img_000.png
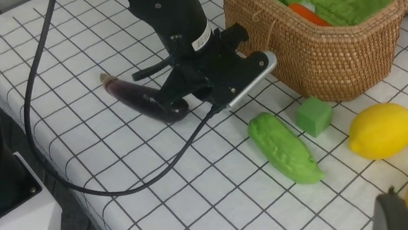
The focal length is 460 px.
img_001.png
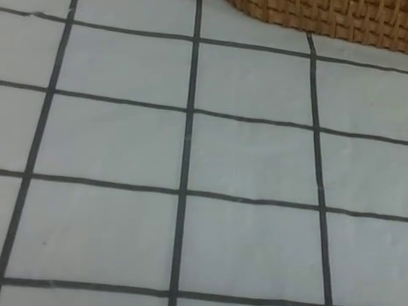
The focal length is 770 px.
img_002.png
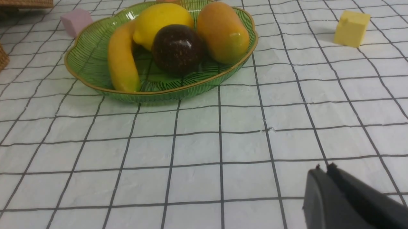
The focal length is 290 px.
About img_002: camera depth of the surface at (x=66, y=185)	271 mm
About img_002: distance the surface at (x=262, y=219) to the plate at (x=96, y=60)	318 mm
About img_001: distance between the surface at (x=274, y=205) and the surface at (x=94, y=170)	59 mm
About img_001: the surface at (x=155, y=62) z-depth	294 mm
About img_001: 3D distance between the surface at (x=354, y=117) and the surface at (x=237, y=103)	45 mm
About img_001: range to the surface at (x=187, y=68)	295 mm
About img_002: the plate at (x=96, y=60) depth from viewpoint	417 mm
